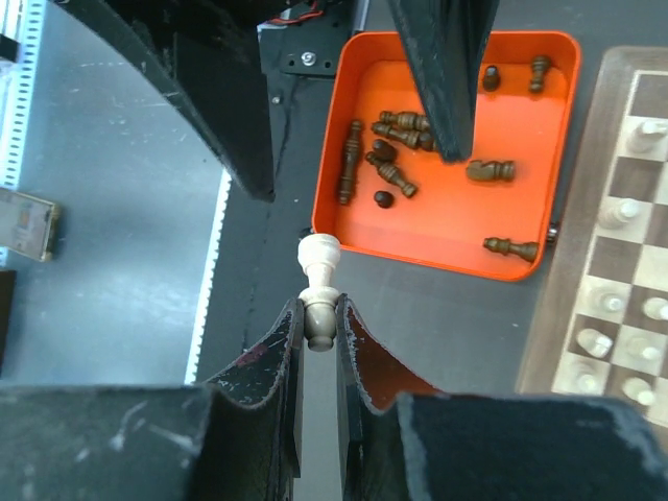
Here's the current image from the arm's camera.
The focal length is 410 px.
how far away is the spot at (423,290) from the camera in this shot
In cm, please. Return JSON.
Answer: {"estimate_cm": 37.8}
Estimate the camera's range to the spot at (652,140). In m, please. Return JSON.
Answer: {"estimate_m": 0.274}
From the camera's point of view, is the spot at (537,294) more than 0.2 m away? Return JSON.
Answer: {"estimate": true}
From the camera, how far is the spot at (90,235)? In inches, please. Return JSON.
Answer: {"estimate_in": 20.6}
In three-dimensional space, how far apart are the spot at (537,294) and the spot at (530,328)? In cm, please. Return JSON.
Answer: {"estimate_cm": 2.9}
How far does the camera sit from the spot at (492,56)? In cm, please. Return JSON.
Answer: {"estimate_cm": 34.6}
